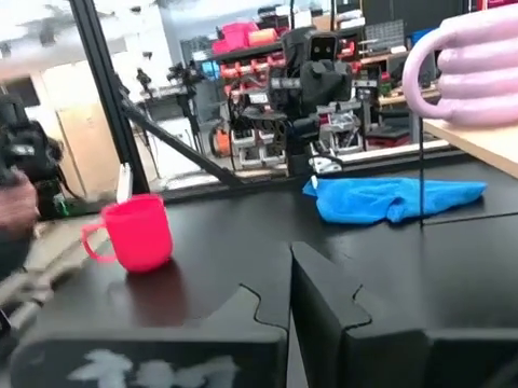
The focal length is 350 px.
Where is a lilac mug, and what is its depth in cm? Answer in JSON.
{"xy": [488, 39], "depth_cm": 30.9}
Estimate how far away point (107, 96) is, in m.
0.71
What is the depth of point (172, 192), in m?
0.81
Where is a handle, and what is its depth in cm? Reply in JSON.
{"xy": [433, 41], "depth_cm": 32.4}
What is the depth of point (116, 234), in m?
0.48
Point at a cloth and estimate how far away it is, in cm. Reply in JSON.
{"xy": [362, 201], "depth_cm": 54.9}
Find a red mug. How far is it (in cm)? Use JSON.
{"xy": [136, 221], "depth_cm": 47.0}
